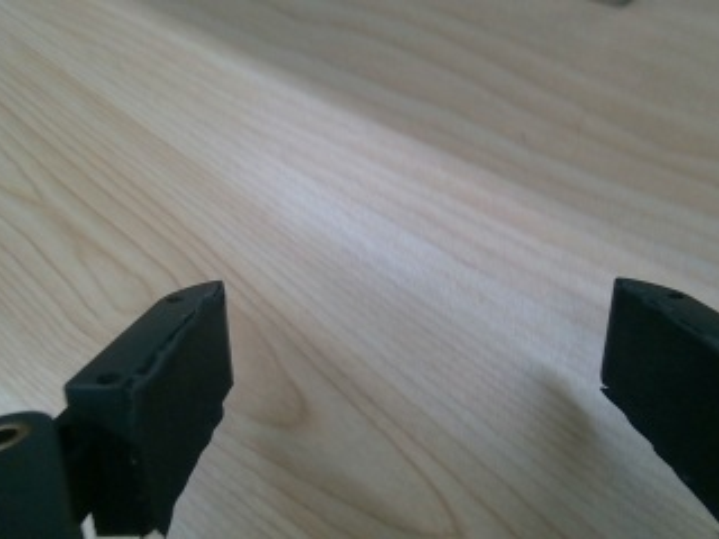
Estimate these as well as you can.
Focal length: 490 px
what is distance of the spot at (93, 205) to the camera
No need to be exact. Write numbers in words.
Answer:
fifteen centimetres
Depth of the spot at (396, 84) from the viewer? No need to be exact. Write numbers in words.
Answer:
sixteen centimetres
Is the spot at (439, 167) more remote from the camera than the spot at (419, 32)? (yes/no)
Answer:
no
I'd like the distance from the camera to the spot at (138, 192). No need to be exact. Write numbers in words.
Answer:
fifteen centimetres
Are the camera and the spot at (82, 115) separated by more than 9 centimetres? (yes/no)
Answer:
yes
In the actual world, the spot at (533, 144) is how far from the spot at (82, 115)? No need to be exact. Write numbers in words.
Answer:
fifteen centimetres
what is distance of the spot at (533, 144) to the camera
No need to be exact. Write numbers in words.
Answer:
fifteen centimetres
